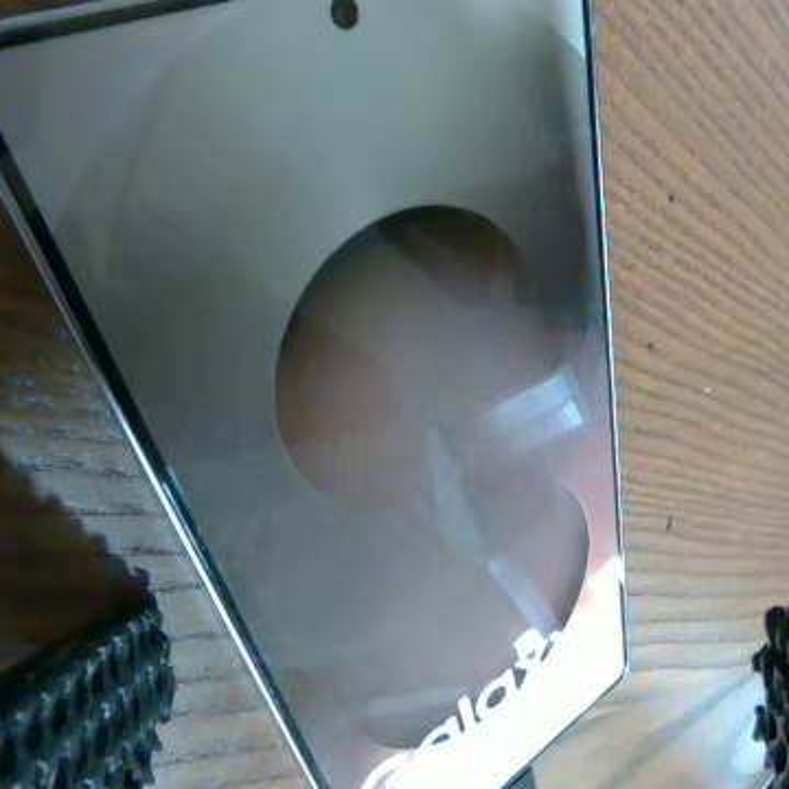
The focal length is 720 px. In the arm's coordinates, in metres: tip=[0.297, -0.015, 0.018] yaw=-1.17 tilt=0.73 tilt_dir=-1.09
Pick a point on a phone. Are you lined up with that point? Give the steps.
Phone: at (294, 172)
Going straight down, the gripper lands at: (372, 566)
Offset right in the image ≈ -0.009 m
Offset up in the image ≈ 0.059 m
Image right, in the arm's axes = (cos(yaw), sin(yaw)) = (cos(-1.17), sin(-1.17)) = (0.390, -0.921)
Image up, in the arm's axes = (-sin(yaw), cos(yaw)) = (0.921, 0.390)
Move = offset right × image right + offset up × image up = -0.009 × (0.390, -0.921) + 0.059 × (0.921, 0.390) = (0.051, 0.031) m
Goal = tip + move = (0.297, -0.015) + (0.051, 0.031) = (0.348, 0.016) m
Distance to move = √(0.051² + 0.031²) = 0.060 m
Lined up (within 0.02 m)? 0.060 ≥ 0.02, so no
